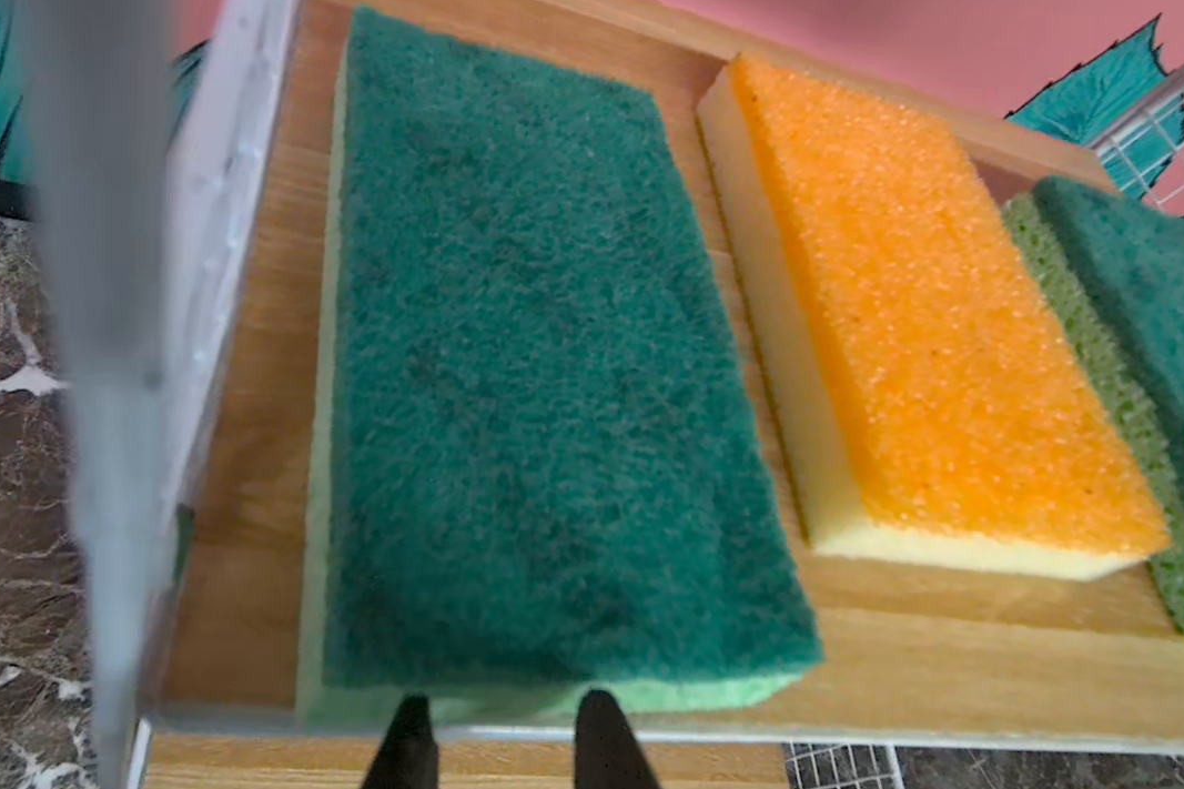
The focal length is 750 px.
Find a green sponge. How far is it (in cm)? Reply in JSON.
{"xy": [538, 374], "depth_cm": 12.2}
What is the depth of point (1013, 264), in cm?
17.8
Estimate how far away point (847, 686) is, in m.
0.128
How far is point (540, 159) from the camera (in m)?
0.151
